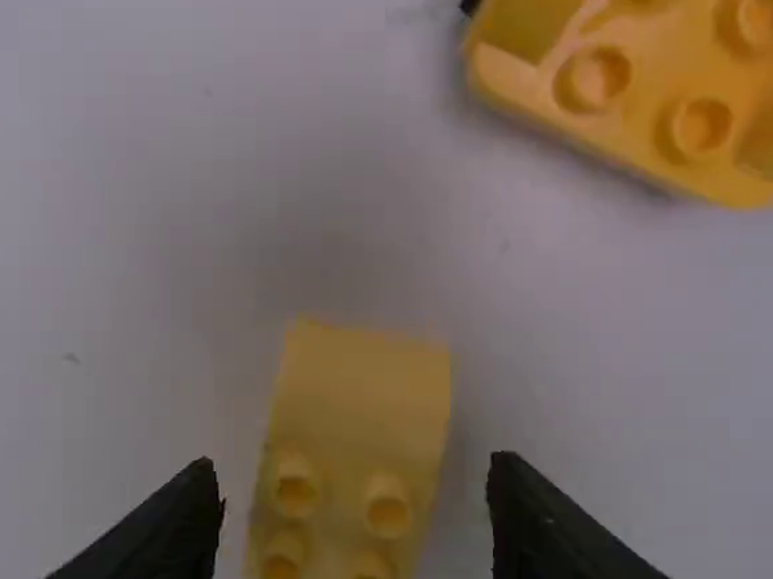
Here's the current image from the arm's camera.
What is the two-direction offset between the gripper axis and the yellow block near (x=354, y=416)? 0.0 cm to the left, then 1.5 cm up
